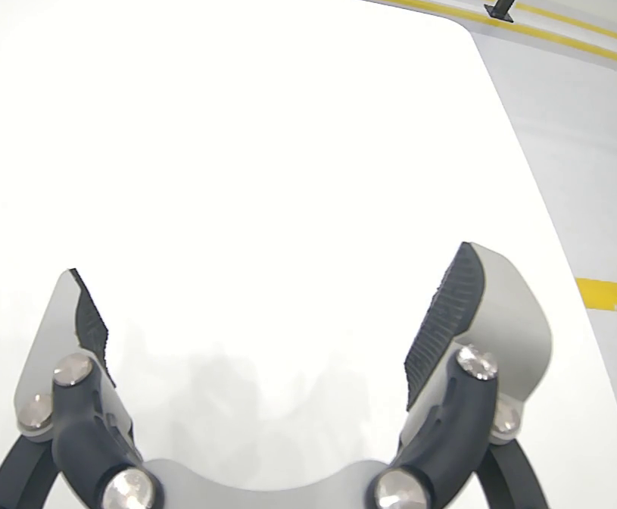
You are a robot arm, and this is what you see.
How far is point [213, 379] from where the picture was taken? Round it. 0.18 m
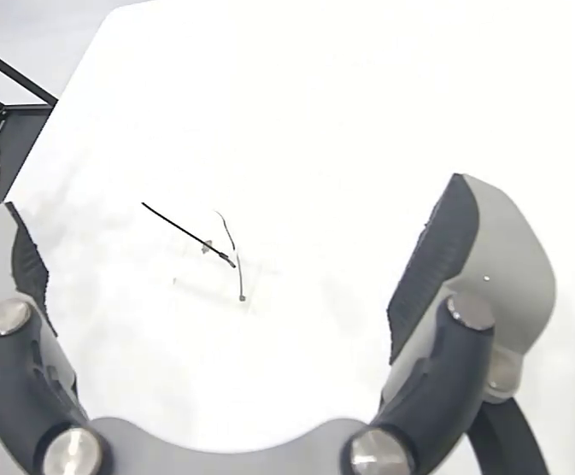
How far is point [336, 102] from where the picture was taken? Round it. 0.38 m
